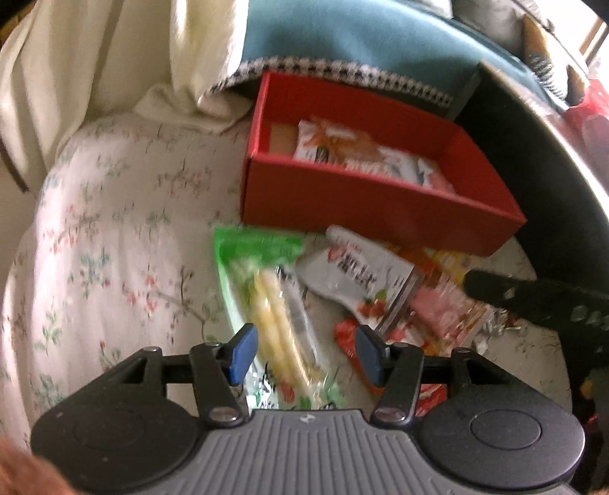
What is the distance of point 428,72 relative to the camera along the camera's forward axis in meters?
0.30

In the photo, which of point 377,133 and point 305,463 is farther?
point 377,133

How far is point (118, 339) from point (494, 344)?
0.33 m

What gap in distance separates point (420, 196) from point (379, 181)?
0.04 m

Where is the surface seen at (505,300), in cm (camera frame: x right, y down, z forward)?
(10.2, 1.8, 11.8)

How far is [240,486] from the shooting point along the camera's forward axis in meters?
0.04

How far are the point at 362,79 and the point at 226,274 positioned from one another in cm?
26.2

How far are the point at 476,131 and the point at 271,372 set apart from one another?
1.447ft

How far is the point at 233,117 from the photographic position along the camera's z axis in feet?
0.96

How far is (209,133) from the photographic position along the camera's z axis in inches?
10.89

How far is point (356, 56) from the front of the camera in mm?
256

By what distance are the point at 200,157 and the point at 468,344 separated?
315 millimetres

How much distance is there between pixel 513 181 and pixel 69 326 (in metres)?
0.52

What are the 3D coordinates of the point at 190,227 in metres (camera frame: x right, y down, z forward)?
(-0.092, -0.030, 0.215)

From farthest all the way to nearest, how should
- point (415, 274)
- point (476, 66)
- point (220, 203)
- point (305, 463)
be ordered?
point (476, 66) → point (220, 203) → point (415, 274) → point (305, 463)

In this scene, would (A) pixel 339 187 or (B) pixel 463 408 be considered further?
(A) pixel 339 187

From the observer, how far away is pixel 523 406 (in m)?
0.05

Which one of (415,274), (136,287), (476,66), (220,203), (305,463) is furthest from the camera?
(476,66)

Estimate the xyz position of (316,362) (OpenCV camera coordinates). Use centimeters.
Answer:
(0.8, 6.8, 18.8)

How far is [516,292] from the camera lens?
110 mm

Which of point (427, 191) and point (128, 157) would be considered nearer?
point (427, 191)

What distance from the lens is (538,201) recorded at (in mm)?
275

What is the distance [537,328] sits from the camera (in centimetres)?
25.7
